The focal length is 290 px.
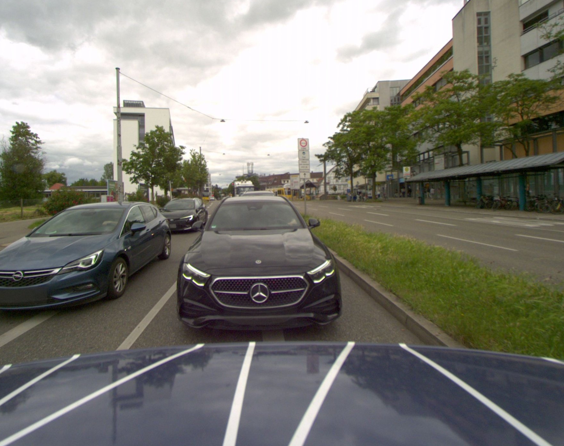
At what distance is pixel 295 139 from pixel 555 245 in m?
9.84

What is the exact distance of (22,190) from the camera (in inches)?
1668

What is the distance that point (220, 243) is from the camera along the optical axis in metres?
4.17

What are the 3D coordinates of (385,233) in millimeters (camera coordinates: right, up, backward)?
(4117, -366, -12505)

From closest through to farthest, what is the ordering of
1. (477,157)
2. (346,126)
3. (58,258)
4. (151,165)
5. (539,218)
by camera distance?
(58,258)
(539,218)
(151,165)
(477,157)
(346,126)

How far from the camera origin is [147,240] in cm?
582

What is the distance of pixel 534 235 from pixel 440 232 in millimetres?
3441

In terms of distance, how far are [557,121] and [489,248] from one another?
3520 cm

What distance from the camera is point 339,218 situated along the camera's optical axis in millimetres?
19041

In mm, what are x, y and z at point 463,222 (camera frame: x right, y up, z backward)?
(10081, 139, -17831)

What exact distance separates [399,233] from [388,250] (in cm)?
644

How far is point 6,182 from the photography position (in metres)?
40.2

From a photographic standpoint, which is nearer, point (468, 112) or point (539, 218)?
point (539, 218)

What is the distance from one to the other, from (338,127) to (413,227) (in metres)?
29.5

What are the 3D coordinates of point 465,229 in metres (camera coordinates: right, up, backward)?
(8.16, -0.21, -14.33)

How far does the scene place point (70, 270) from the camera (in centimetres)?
361

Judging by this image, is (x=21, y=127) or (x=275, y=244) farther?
(x=21, y=127)

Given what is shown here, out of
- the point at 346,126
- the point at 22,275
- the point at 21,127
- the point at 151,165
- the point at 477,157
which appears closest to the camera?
the point at 22,275

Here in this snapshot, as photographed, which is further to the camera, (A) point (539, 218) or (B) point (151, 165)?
(B) point (151, 165)

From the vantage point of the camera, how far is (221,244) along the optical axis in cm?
408

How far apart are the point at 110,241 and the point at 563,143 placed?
3664 cm

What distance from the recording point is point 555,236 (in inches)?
496

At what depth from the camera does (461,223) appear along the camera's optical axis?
17102 millimetres
